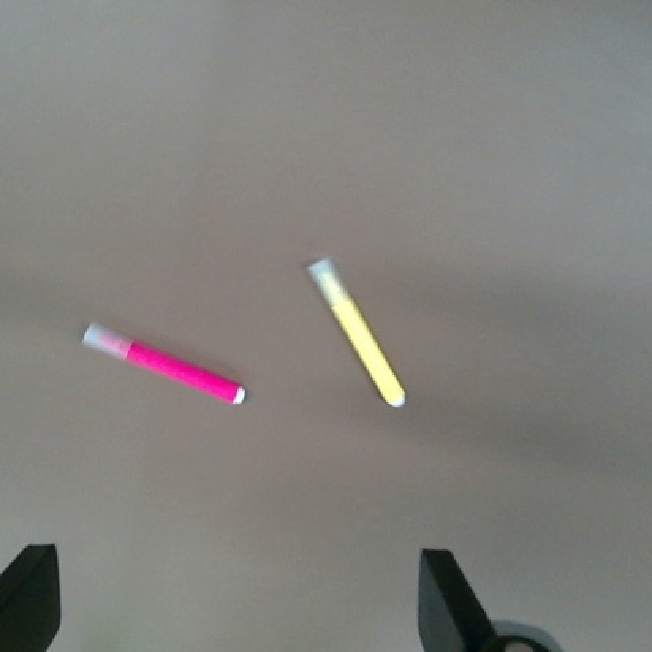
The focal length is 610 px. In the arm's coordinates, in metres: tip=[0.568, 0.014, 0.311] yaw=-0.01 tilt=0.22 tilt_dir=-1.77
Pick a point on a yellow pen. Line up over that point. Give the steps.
Yellow pen: pixel (322, 271)
Going straight down, the gripper lands at: (284, 281)
Error right in the picture ≈ 0.028 m
Error up in the picture ≈ 0.008 m
Picture right, in the arm's axes = (cos(yaw), sin(yaw)) = (cos(-0.01), sin(-0.01)) = (1.000, -0.010)
Picture up, in the arm's axes = (-sin(yaw), cos(yaw)) = (0.010, 1.000)
Move = error right · picture right + error up · picture up = 0.028 · (1.000, -0.010) + 0.008 · (0.010, 1.000) = (0.028, 0.008) m
Target = tip + move = (0.568, 0.014) + (0.028, 0.008) = (0.596, 0.022) m
Length of the move = √(0.028² + 0.008²) = 0.029 m
Lined up before moving (within 0.02 m)? 0.029 ≥ 0.02, so no
